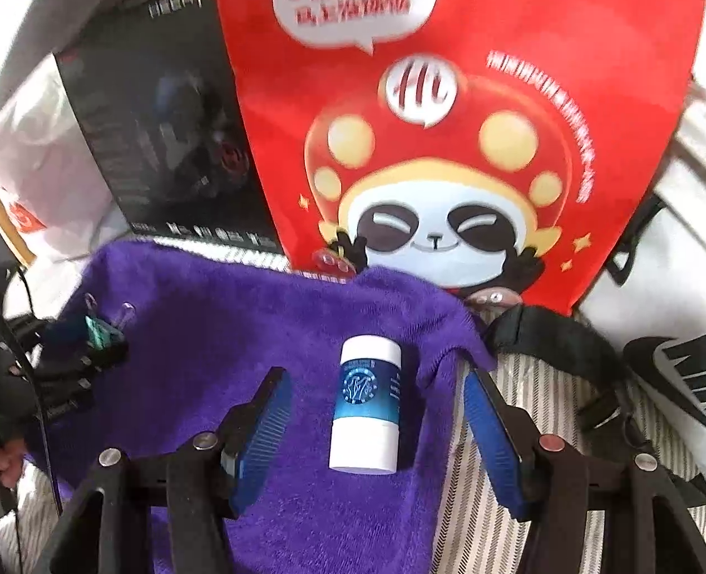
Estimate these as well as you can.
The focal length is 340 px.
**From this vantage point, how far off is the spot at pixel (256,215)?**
257 mm

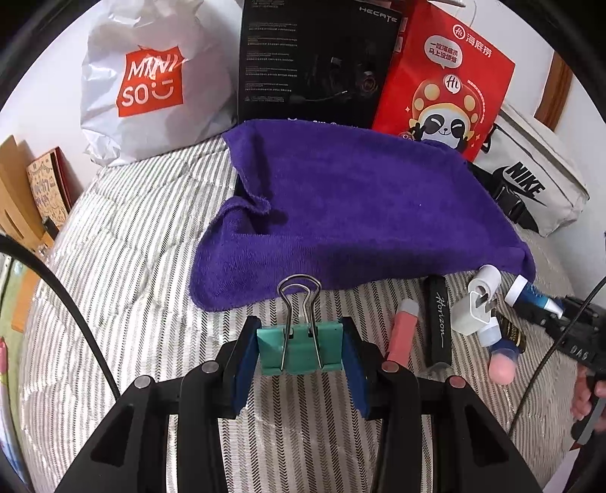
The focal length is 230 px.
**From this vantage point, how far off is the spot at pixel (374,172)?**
263 mm

